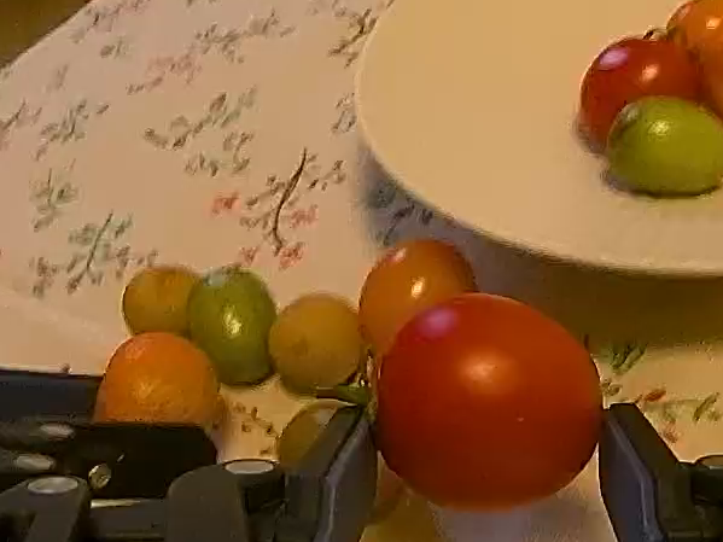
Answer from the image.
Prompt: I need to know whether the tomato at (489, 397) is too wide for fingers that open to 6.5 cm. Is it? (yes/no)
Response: no

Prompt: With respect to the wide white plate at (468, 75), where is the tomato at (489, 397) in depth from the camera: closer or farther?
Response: closer

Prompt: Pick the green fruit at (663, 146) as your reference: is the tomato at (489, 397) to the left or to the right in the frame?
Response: left

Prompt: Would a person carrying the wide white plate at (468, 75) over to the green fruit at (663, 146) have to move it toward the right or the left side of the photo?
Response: right

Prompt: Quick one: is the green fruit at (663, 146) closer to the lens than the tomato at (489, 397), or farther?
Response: farther

